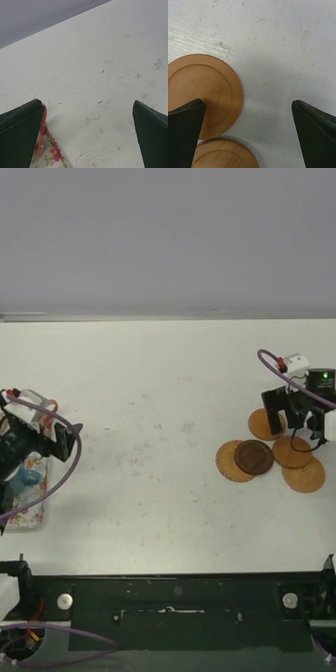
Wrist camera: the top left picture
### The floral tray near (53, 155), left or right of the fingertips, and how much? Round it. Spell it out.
left: seven centimetres

